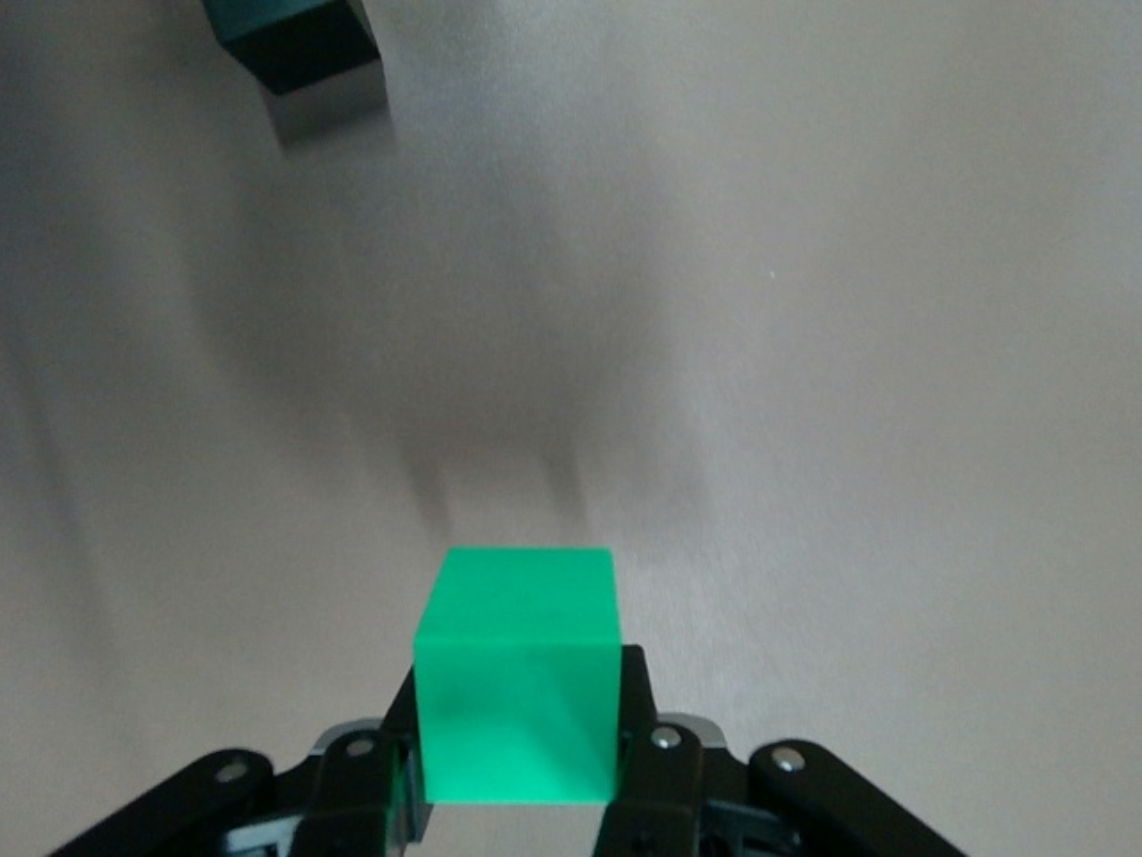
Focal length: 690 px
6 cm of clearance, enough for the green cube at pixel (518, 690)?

Yep.

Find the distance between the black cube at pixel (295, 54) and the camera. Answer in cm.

The black cube at pixel (295, 54) sits about 19 cm away.

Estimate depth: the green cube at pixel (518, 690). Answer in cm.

Looks like 11 cm.

